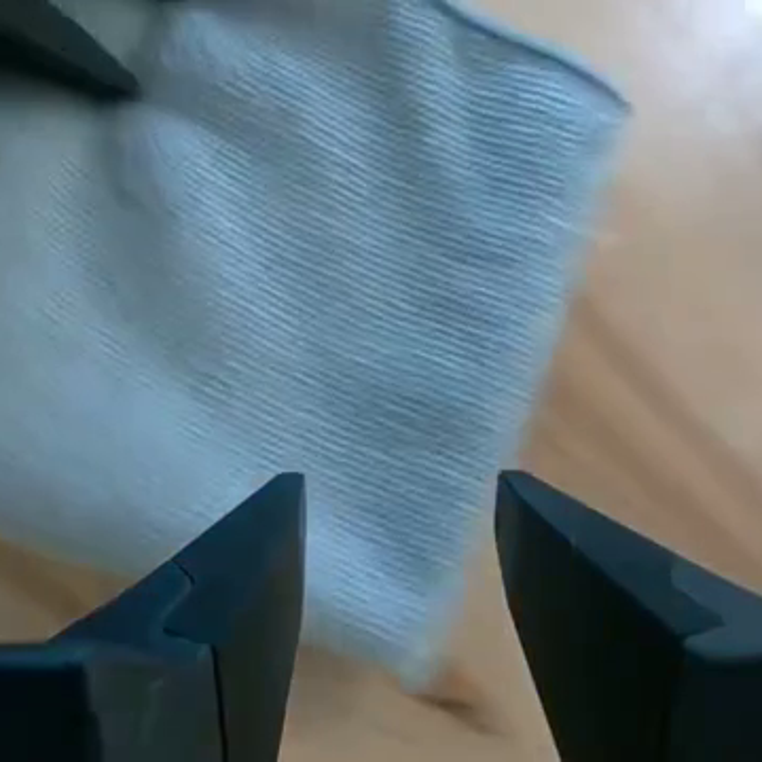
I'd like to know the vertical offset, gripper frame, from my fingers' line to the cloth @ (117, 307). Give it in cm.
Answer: Up: 1.7 centimeters
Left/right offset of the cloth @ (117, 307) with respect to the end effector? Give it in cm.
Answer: Left: 6.1 centimeters
